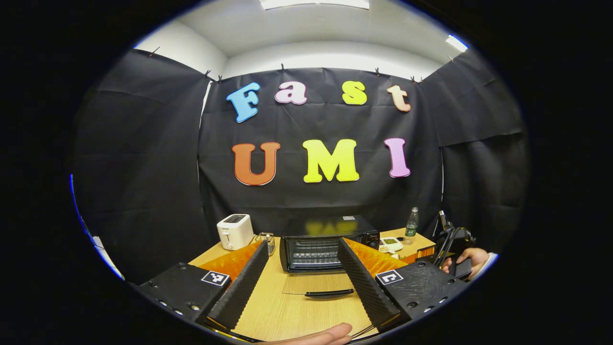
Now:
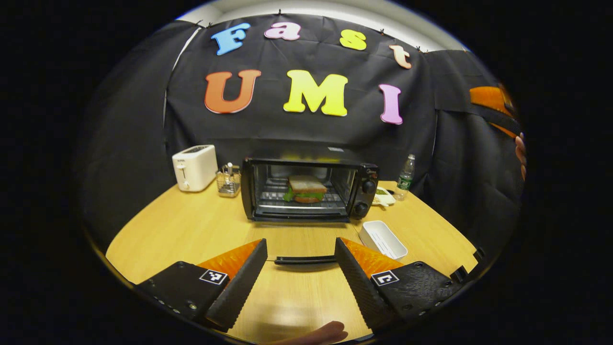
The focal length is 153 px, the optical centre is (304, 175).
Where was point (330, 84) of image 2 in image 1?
[341, 150]
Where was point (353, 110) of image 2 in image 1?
[364, 172]
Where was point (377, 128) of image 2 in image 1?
[388, 184]
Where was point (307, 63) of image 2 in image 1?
[318, 130]
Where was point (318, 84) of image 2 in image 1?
[330, 152]
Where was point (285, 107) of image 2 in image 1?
[305, 179]
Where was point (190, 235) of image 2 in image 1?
hidden
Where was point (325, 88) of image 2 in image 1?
[338, 156]
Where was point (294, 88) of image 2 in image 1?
[310, 159]
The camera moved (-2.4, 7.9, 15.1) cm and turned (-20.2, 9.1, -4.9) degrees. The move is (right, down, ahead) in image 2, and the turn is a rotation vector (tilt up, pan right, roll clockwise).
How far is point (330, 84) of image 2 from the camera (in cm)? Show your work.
Match in image 1: (341, 150)
Lens distortion: too large to triangulate
Depth by eye ≈ 64.6 cm
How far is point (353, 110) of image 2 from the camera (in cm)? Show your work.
Match in image 1: (364, 172)
Lens distortion: too large to triangulate
Depth by eye ≈ 68.7 cm
